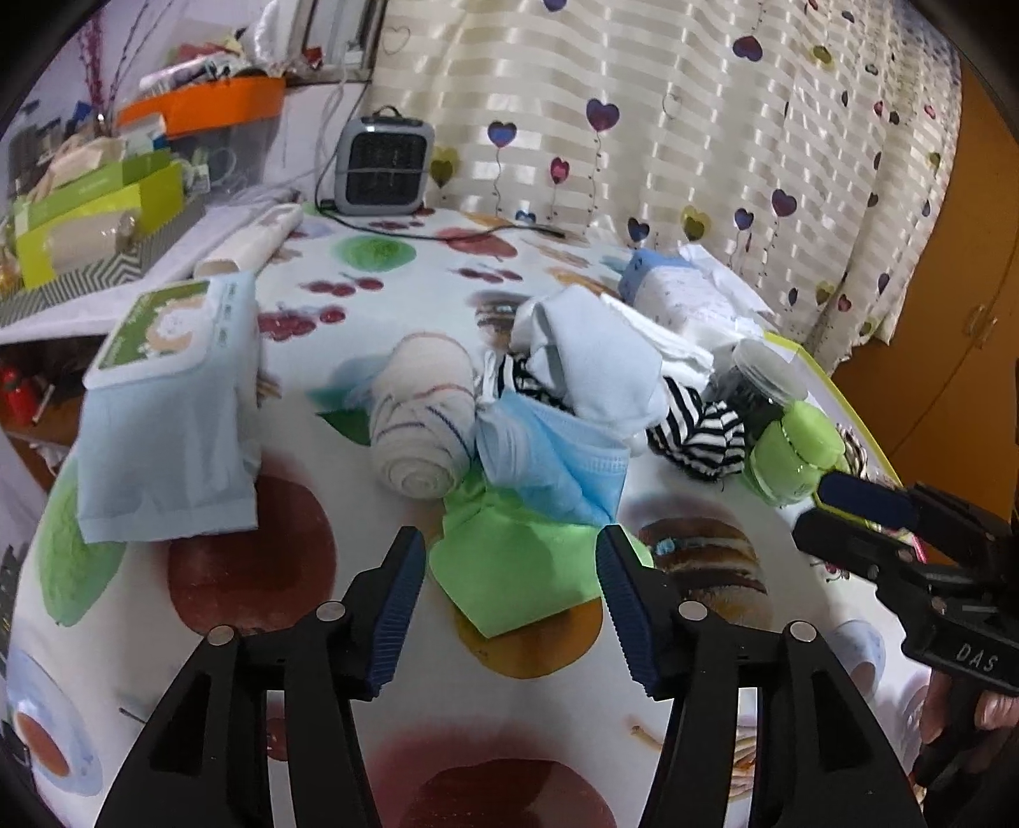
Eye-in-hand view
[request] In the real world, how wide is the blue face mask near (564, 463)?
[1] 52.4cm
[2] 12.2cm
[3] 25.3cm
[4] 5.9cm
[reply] [4]
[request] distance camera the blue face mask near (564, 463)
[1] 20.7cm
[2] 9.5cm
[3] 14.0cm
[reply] [3]
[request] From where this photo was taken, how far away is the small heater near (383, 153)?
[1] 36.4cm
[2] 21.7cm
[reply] [1]
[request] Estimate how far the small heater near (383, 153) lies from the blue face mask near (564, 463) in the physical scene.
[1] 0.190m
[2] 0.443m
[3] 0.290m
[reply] [2]
